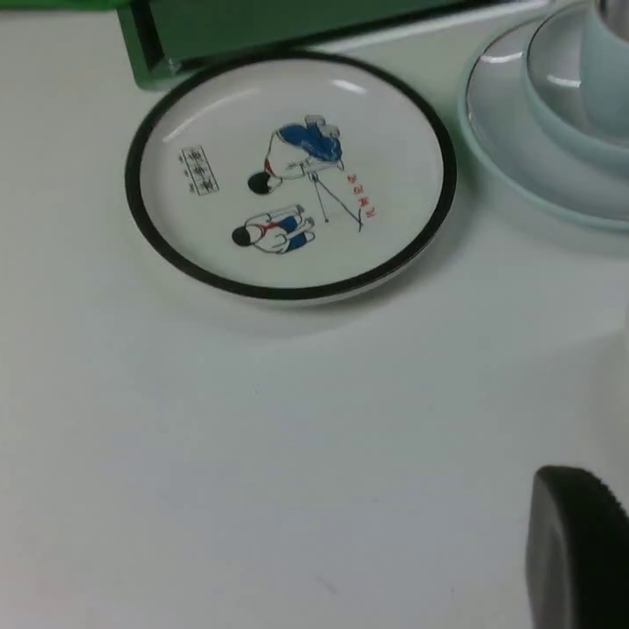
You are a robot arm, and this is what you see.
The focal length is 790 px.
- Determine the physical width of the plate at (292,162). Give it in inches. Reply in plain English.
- Side to side, the width of the plate at (292,162) is about 7.4 inches.
